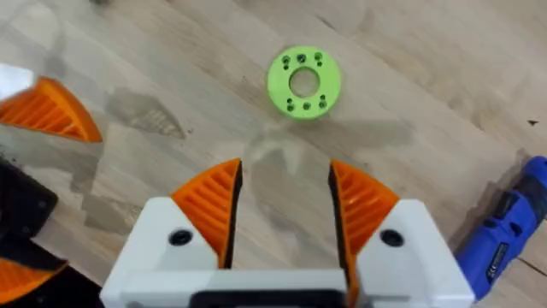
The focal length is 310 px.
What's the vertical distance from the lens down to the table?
404 millimeters
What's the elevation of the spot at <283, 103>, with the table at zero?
20 millimeters
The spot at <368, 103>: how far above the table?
0 millimeters
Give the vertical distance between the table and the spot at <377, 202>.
297 millimeters
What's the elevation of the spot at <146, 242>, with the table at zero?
318 millimeters
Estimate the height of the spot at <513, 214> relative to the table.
33 millimeters
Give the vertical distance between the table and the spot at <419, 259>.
322 millimeters
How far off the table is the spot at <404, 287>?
329 millimeters
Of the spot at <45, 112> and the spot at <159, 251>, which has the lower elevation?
The spot at <45, 112>
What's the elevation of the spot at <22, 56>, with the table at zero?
0 millimeters
